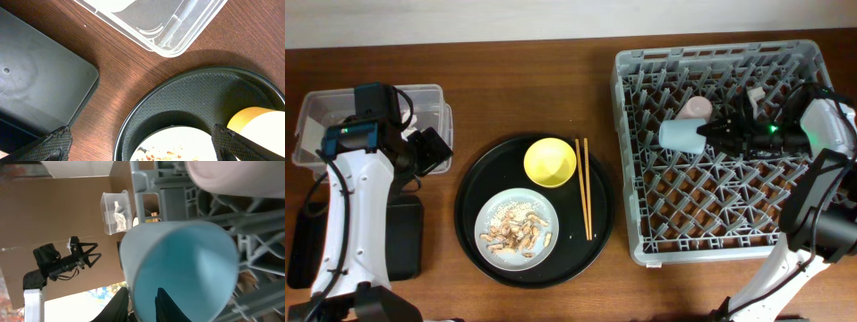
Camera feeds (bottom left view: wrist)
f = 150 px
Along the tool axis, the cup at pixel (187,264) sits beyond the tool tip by 4.8 cm.
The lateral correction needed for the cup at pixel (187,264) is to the right.
